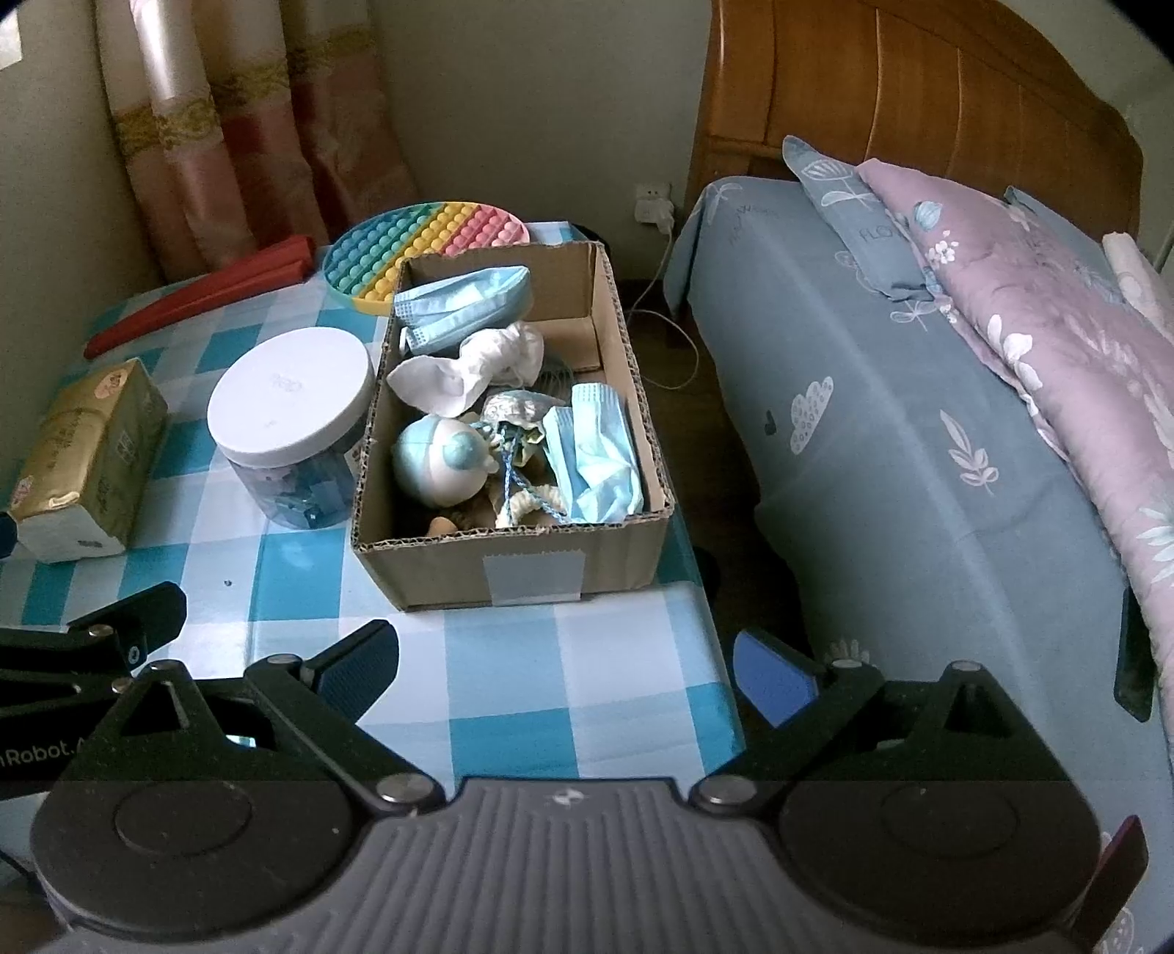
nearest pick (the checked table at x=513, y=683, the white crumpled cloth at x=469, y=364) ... checked table
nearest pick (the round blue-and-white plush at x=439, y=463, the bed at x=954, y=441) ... round blue-and-white plush
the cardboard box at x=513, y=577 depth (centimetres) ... 23.8
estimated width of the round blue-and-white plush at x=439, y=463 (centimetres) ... 4.9
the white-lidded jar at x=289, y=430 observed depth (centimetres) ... 23.9
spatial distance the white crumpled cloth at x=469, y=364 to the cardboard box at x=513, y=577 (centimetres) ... 12.3
